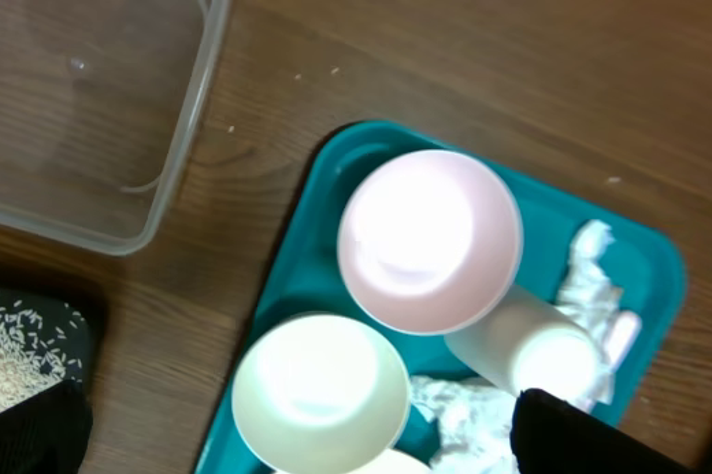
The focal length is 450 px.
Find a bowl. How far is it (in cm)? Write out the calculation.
Pixel: (321, 389)
Edge pixels: (232, 395), (408, 395)
Size in the image = 408 - 232 = 176 px
Real size ≈ 11.9 cm
Depth = focal length * real size / size in the image = 450 * 11.9 / 176 = 30.4 cm
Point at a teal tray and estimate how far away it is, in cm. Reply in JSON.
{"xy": [640, 262], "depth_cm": 34.4}
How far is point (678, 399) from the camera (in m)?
0.376
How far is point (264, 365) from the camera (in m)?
0.317
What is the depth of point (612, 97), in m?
0.327
